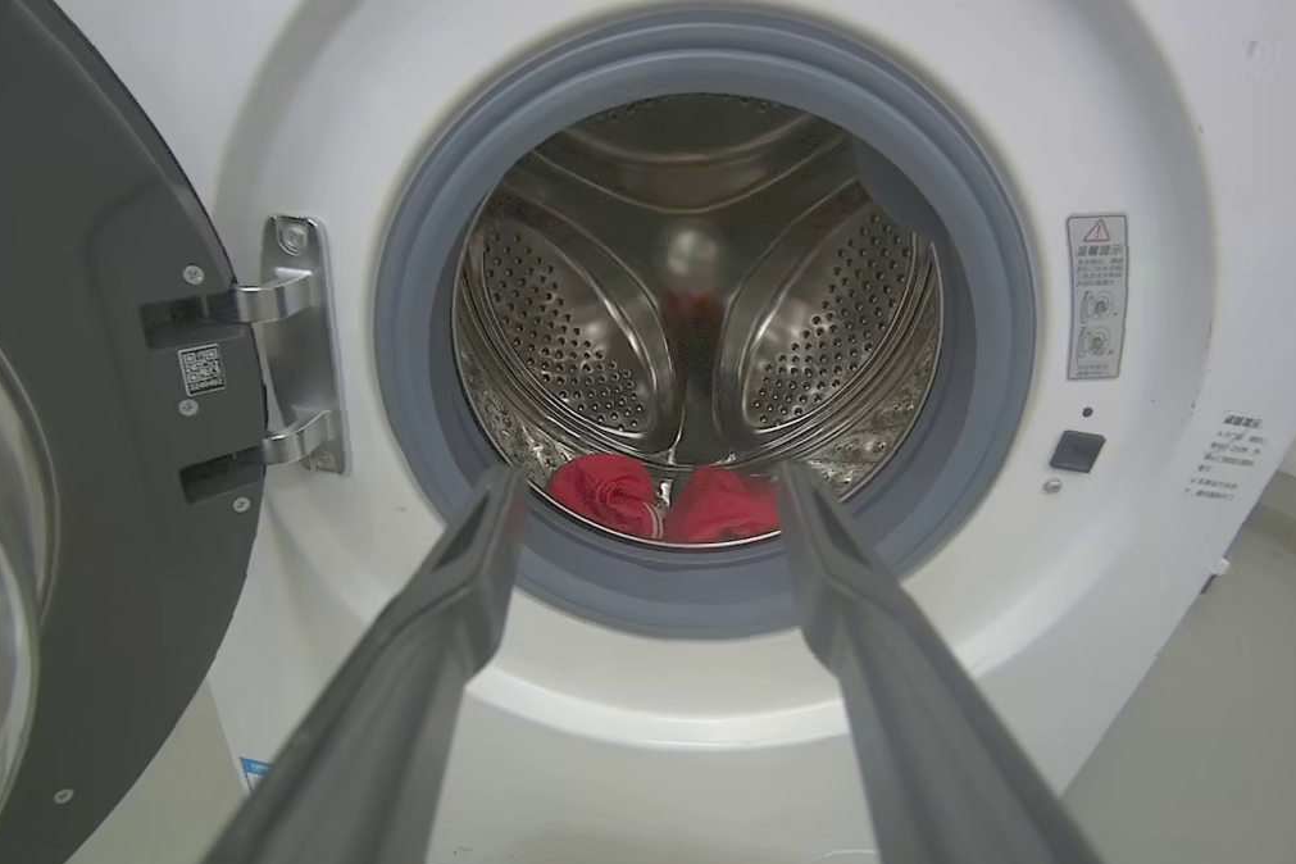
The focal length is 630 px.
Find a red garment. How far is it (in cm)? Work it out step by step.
Position in the image: (601, 485)
Endpoints: (558, 469), (660, 507)
Apparent size = √((660 - 558)² + (507 - 469)²) = 109 px
Real size ≈ 9.7 cm
Distance = focal length × real size / apparent size = 630 × 9.7 / 109 = 56.1 cm
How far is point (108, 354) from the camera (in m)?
0.240
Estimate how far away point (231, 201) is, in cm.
28.8
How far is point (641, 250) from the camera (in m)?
0.672
